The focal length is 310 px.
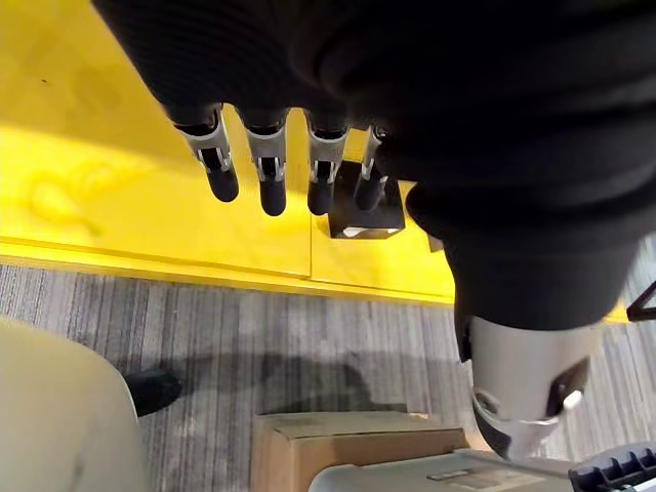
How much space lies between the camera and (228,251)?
0.369 metres

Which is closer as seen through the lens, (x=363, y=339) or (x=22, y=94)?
(x=22, y=94)

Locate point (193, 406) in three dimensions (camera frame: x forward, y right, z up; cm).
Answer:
(49.0, -22.3, -23.6)

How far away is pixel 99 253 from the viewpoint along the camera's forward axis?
32.2 centimetres

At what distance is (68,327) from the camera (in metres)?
0.452

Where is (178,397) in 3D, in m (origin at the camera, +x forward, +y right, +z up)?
(0.486, -0.244, -0.220)

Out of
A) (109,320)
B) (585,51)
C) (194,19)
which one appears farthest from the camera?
(109,320)

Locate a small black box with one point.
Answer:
[368, 210]

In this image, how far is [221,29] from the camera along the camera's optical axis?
0.202 ft

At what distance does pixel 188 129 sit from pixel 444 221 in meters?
0.107

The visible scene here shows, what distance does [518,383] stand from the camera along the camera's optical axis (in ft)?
0.319

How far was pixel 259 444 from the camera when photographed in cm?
51.4

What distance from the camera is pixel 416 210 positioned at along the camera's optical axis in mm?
77

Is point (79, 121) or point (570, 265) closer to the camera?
point (570, 265)

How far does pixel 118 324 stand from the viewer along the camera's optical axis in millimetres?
478

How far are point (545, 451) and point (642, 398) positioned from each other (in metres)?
0.540

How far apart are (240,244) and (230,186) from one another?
22.0 centimetres

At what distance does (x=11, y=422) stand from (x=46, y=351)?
39mm
